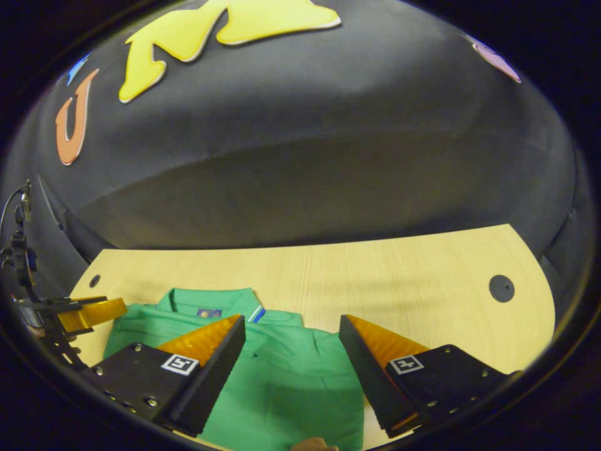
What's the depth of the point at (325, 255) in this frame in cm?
Roughly 27.7 cm.
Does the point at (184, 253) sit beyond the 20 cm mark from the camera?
Yes.
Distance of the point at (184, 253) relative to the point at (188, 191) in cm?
Straight line: 15.2 cm.
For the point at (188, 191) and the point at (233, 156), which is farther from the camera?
It would be the point at (188, 191).
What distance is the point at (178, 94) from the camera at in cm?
16.3 cm.
